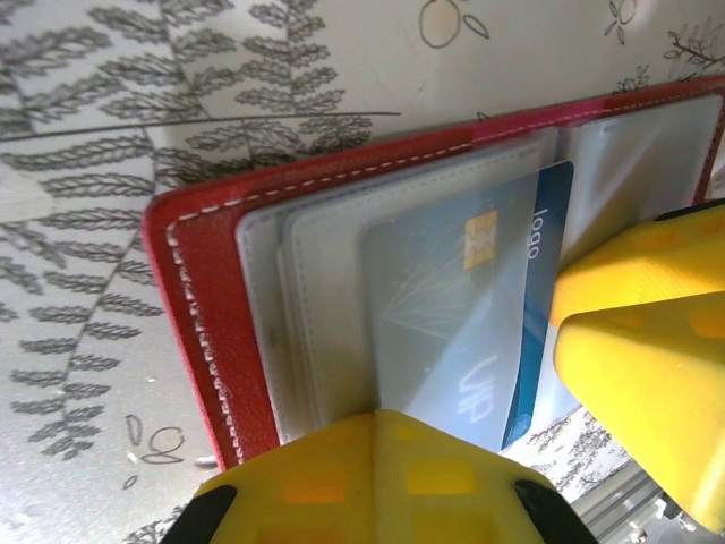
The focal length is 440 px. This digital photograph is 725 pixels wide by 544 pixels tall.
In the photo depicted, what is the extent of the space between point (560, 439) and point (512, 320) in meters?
0.096

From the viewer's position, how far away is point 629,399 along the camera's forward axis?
8.3 centimetres

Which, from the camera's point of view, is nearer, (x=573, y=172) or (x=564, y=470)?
(x=573, y=172)

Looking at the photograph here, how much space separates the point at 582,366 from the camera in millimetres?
92

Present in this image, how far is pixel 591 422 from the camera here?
18.6 centimetres

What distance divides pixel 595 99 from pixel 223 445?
0.357 ft

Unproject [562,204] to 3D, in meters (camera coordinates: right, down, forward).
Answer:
(0.045, -0.016, 0.102)

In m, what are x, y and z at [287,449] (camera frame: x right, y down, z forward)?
(-0.013, 0.030, 0.074)

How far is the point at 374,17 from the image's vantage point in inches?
2.68

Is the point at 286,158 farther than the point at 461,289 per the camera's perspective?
No

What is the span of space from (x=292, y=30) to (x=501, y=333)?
0.261 ft

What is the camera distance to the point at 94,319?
65mm

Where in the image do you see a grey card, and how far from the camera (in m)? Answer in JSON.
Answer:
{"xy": [442, 306], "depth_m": 0.092}

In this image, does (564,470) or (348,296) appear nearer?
(348,296)

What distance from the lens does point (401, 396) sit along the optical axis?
0.095 meters

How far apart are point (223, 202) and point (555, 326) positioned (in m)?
0.096

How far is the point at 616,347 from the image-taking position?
0.083 meters

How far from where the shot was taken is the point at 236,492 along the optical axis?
6.2 cm
